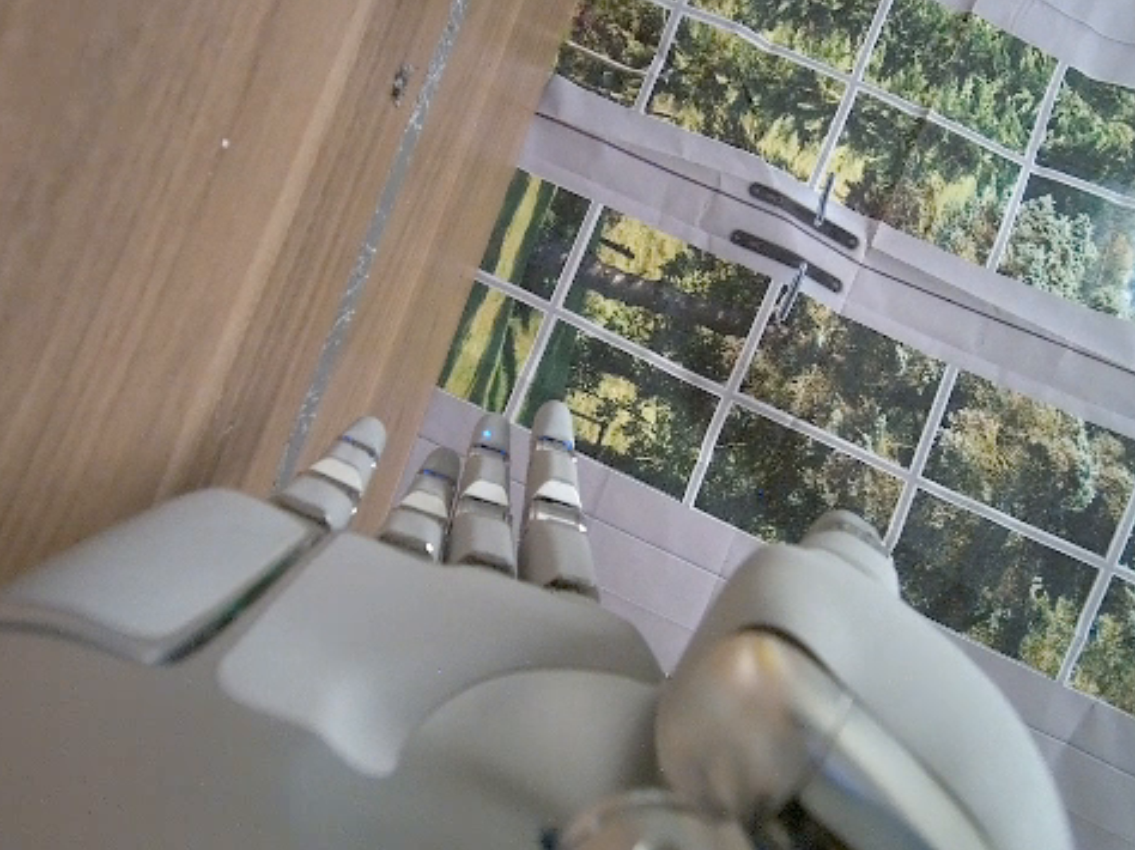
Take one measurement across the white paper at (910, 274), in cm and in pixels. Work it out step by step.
True size ≈ 9.7 cm
Edge pixels: (886, 333), (924, 243)
Size in the image = √((924 - 886)² + (333 - 243)²) = 98 px
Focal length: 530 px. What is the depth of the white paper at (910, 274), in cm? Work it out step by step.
Distance from the camera = focal length · true size / size in the image = 530 · 9.7 / 98 = 52.5 cm
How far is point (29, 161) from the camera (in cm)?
11.1
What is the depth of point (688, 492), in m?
0.551
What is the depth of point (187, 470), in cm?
19.5
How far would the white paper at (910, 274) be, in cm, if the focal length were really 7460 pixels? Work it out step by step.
Distance from the camera = focal length · true size / size in the image = 7460 · 9.7 / 98 = 738.4 cm
